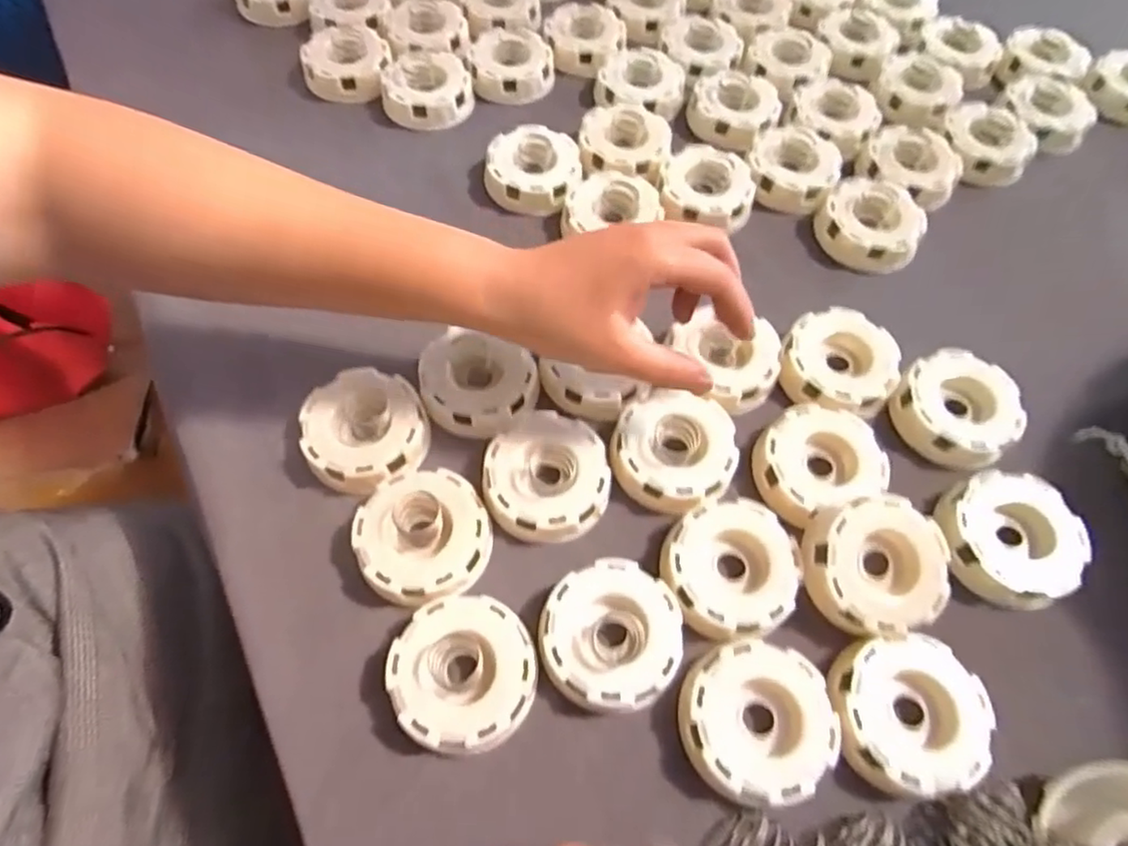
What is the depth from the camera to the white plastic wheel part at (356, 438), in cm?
35.2
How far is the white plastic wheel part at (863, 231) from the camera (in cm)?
44.1
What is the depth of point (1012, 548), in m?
0.327
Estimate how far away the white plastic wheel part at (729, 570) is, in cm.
32.3
